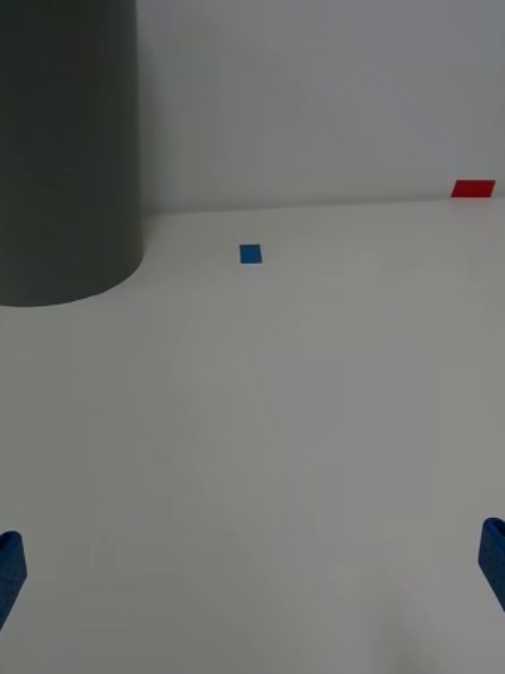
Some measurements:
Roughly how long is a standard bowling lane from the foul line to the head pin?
It is about 18 meters, or 60 feet, long.
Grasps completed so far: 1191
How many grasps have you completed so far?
I have completed 1191 grasps so far.
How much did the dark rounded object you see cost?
I can't tell its price from the picture.
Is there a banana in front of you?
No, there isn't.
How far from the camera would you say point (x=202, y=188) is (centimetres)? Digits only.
63.9
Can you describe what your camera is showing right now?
I see a plain, pale surface against a light wall, with a dark rounded object at the upper left, a small blue square, a red patch at the right, and my blue gripper tips at the lower edges.
